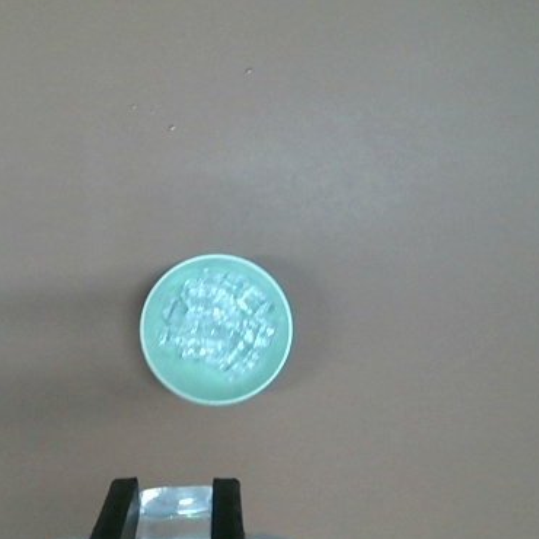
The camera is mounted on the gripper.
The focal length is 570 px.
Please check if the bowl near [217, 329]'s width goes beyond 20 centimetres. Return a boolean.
False
